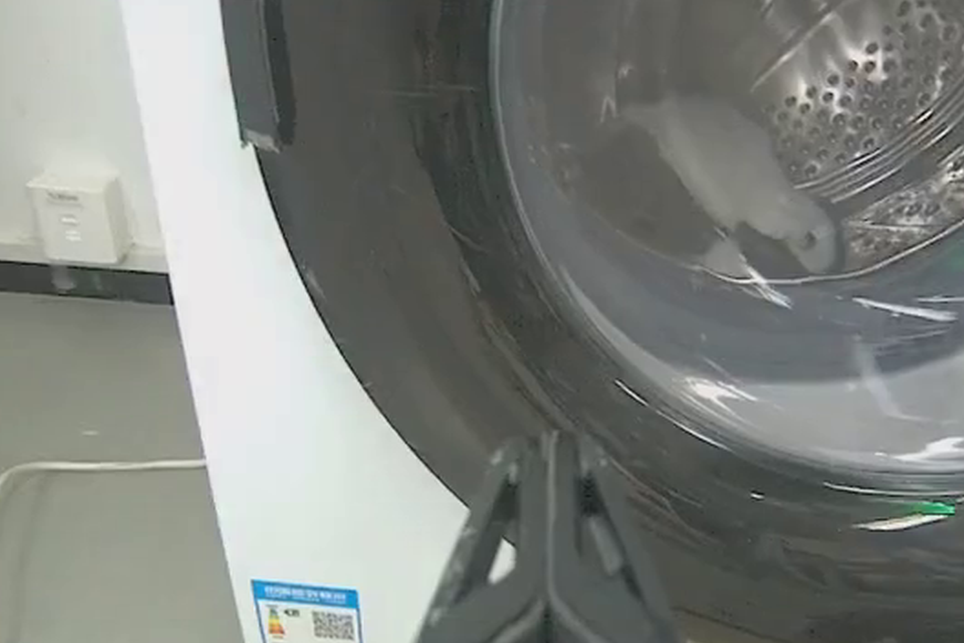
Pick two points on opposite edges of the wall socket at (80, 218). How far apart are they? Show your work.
Physical size ≈ 10.6 cm
Edges: (70, 173), (91, 264)
Size in the image = sqrt((91 - 70)^2 + (264 - 173)^2) = 93 px
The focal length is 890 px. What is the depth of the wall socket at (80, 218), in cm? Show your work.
Depth = focal length * physical size / size in the image = 890 * 10.6 / 93 = 101.4 cm
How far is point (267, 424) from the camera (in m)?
0.486
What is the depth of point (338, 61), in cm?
34.8
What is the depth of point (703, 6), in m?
0.383
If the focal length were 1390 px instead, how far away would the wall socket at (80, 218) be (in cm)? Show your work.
Depth = focal length * physical size / size in the image = 1390 * 10.6 / 93 = 158.4 cm
